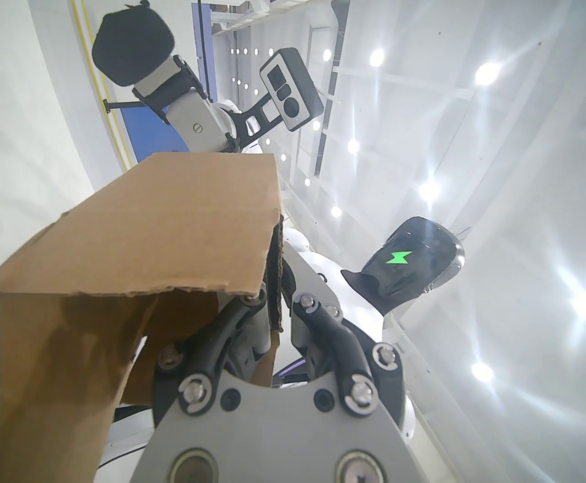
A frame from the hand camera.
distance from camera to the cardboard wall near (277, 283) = 10.9 cm
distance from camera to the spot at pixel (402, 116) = 385.1 cm
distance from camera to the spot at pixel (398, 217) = 452.1 cm
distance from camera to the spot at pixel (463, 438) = 339.8 cm
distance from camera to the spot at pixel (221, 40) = 578.9 cm
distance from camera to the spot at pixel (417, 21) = 315.8 cm
